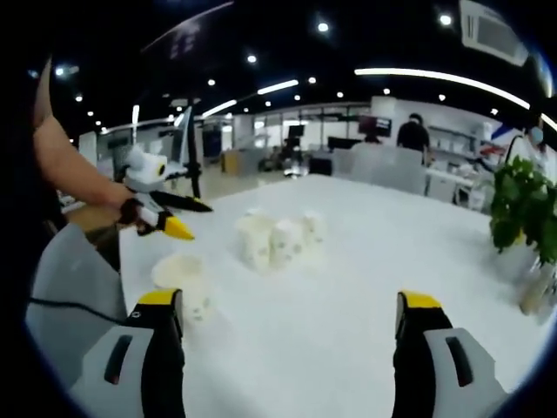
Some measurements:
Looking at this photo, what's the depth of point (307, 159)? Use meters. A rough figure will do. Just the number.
5.33
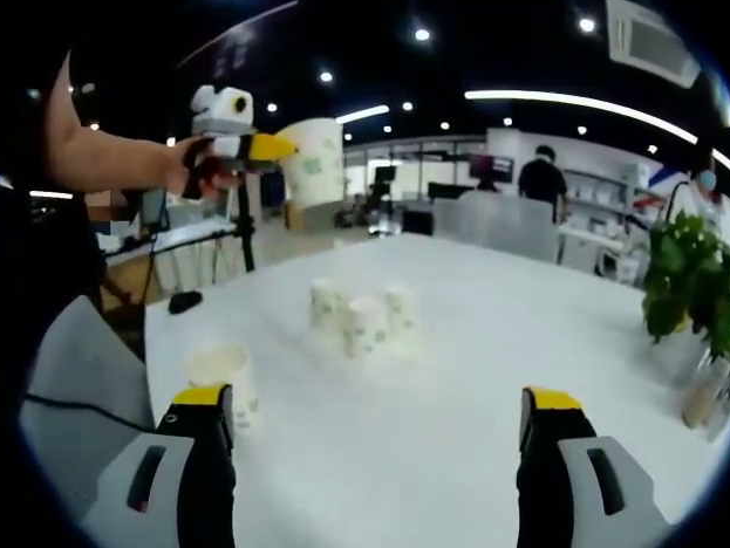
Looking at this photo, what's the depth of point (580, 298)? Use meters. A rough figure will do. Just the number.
0.51
